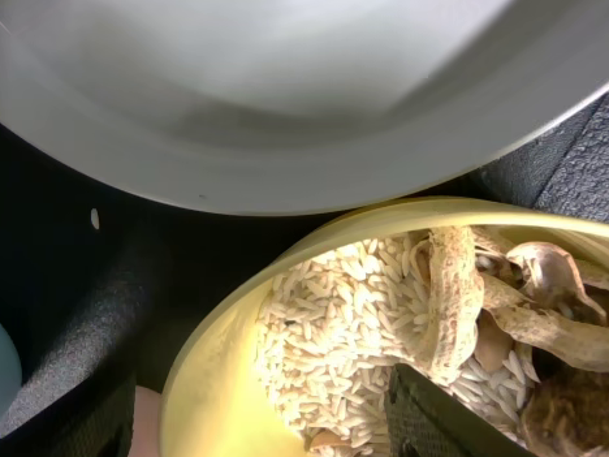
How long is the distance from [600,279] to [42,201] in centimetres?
14.6

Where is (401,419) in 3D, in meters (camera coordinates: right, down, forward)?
(0.019, 0.039, 0.088)

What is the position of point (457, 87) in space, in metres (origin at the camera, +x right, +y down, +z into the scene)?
(0.034, -0.032, 0.099)

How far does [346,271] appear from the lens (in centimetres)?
11.1

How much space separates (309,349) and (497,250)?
0.054 m

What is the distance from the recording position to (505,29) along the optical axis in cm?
9.4

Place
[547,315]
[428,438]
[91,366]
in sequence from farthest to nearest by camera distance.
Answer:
[91,366] → [547,315] → [428,438]

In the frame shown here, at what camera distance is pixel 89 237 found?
12.3cm

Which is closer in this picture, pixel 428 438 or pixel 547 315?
pixel 428 438

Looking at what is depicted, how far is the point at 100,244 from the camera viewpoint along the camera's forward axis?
0.406 ft

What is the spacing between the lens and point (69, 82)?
0.101 metres

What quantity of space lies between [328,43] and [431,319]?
6.8cm

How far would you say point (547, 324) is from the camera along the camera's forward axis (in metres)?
0.095

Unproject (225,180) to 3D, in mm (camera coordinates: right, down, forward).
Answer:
(-19, -11, 98)

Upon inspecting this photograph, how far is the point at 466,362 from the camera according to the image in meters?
0.110

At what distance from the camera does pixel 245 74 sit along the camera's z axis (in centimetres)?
10.0

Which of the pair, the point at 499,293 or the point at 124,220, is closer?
the point at 499,293

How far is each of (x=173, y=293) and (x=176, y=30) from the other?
2.94 inches

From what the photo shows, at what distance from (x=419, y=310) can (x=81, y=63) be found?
0.347 ft

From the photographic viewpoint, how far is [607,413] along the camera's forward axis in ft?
0.294

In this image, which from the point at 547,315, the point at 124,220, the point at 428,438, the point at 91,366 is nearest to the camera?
the point at 428,438

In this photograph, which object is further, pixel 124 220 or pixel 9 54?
pixel 124 220
